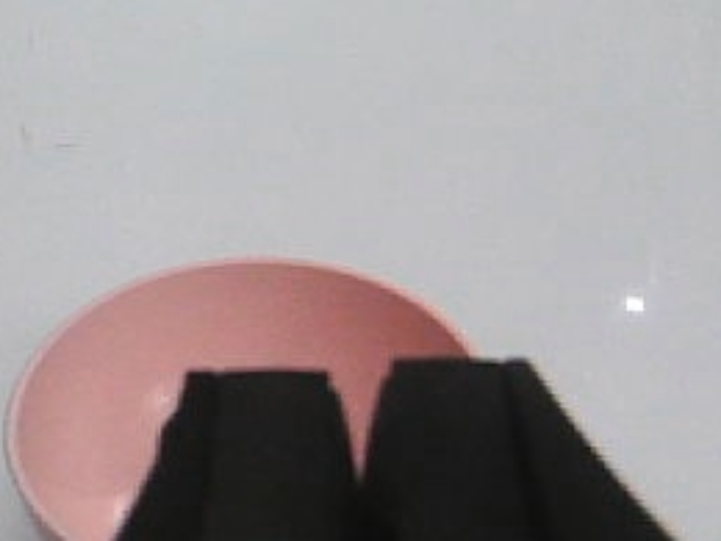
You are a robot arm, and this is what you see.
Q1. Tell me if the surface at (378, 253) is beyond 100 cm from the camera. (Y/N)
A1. N.

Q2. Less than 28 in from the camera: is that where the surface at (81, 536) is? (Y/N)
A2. Y.

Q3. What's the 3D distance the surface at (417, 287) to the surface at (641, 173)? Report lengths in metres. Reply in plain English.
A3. The surface at (417, 287) and the surface at (641, 173) sit about 0.135 m from each other.

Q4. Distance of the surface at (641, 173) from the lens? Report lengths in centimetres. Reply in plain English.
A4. The surface at (641, 173) has a depth from the camera of 60.3 cm.

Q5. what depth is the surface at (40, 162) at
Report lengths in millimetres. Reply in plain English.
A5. From the viewpoint of this photo, the surface at (40, 162) is 588 mm away.

